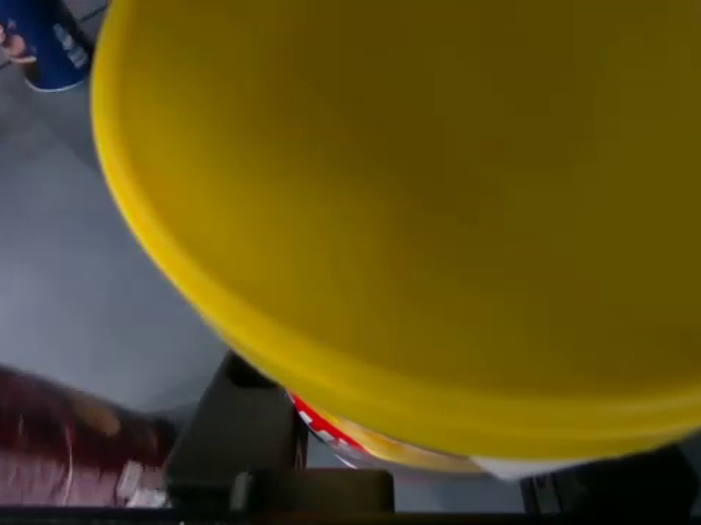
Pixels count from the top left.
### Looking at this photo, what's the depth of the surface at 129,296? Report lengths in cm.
32.8

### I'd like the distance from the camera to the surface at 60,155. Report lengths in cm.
39.8

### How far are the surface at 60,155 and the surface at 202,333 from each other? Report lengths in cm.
21.4

